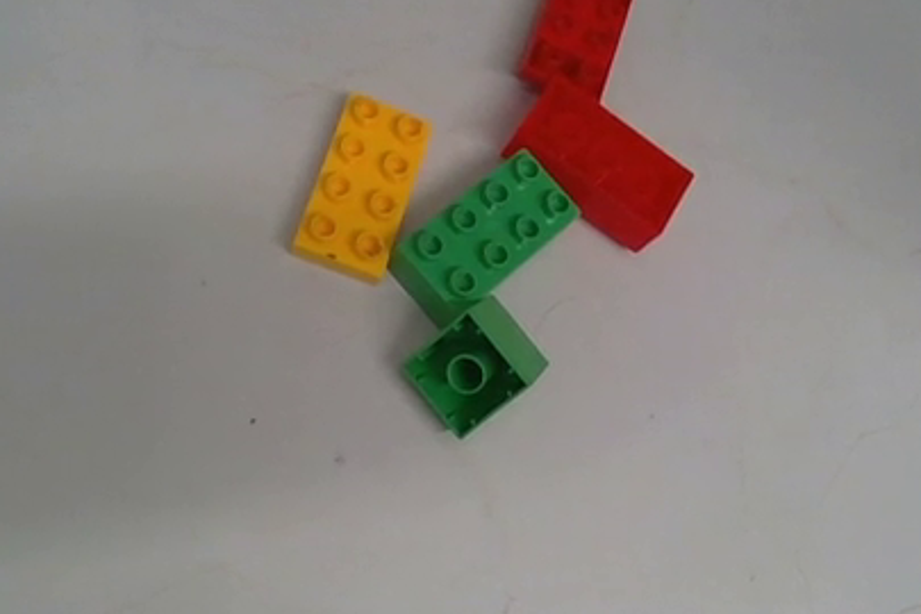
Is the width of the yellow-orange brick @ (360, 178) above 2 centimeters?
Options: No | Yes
Yes
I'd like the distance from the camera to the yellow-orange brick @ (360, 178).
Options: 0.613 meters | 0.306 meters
0.306 meters
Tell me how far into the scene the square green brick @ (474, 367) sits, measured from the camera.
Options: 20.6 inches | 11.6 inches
11.6 inches
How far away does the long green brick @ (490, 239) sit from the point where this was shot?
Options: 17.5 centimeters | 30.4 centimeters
30.4 centimeters
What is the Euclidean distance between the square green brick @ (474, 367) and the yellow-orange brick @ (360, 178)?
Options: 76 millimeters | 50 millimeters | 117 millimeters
76 millimeters
